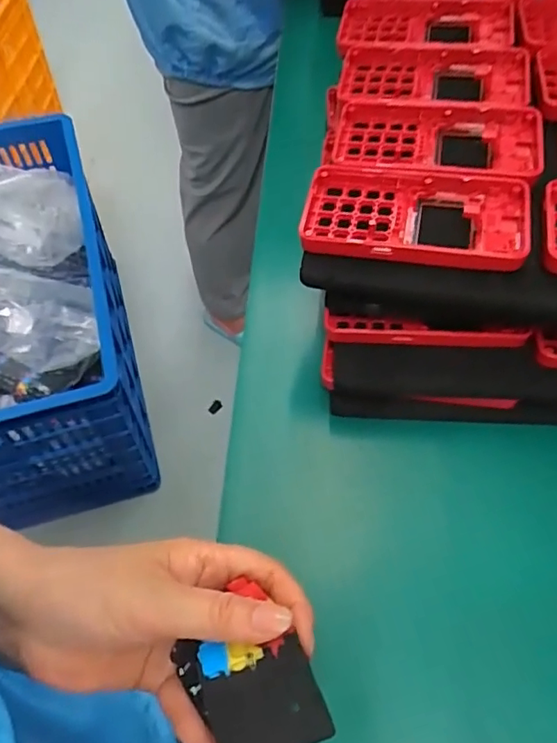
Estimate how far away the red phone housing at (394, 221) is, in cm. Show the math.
Edge pixels: (303, 207), (531, 226)
Real span ≈ 13.3 cm
Span in the image = √((531 - 303)² + (226 - 207)²) = 229 px
Focal length ≈ 550 px
Depth = focal length × real span / span in the image = 550 × 13.3 / 229 = 31.9 cm
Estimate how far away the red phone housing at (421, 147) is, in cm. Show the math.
Edge pixels: (336, 127), (544, 146)
Real span ≈ 13.3 cm
Span in the image = √((544 - 336)² + (146 - 127)²) = 209 px
Depth = focal length × real span / span in the image = 550 × 13.3 / 209 = 35.0 cm
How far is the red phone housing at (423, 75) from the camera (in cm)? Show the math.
Edge pixels: (341, 71), (530, 77)
Real span ≈ 13.1 cm
Span in the image = √((530 - 341)² + (77 - 71)²) = 189 px
Depth = focal length × real span / span in the image = 550 × 13.1 / 189 = 38.1 cm
